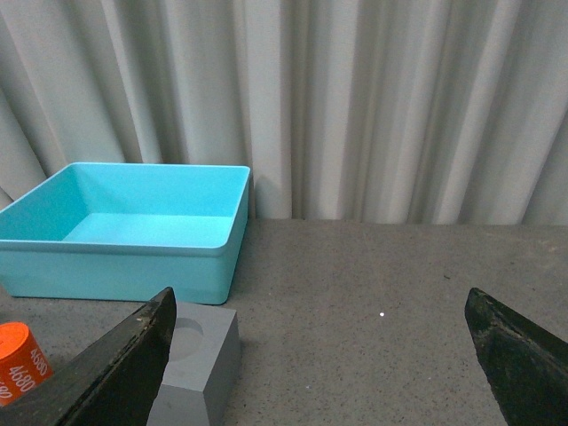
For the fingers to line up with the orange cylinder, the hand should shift two hundred thirty-eight millimetres left.
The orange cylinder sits three hundred ten millimetres from the camera.
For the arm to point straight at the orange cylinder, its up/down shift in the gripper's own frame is two hundred one millimetres down.
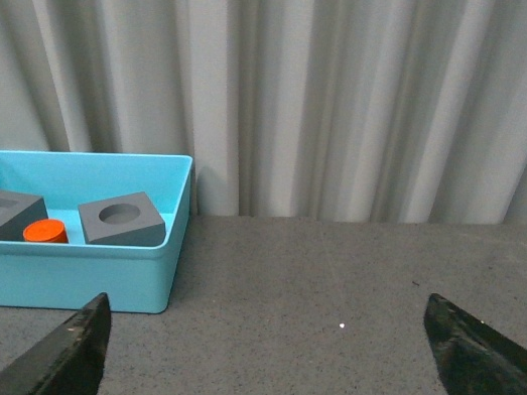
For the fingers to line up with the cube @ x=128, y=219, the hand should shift one hundred thirty-three millimetres left.
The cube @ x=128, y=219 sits five hundred nine millimetres from the camera.
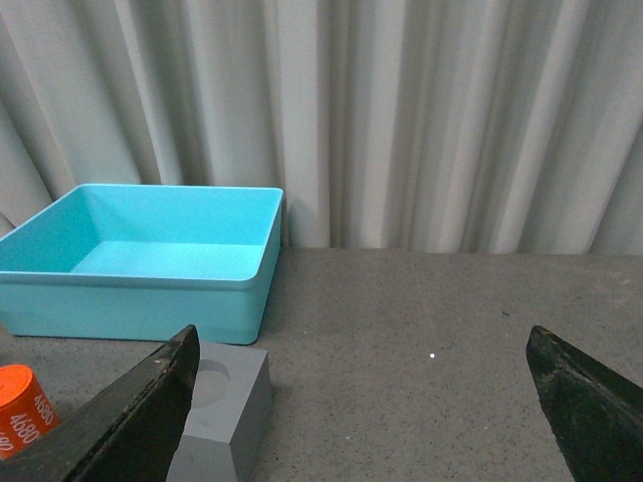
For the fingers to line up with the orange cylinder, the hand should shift two hundred thirty-nine millimetres left.
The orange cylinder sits three hundred ten millimetres from the camera.
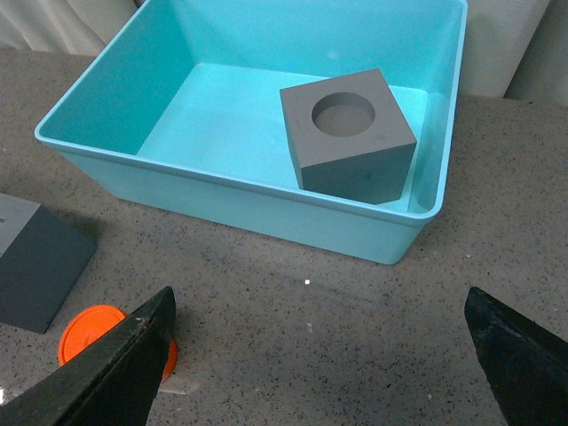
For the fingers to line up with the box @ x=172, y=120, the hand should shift one hundred forty-two millimetres left.
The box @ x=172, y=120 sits four hundred nineteen millimetres from the camera.
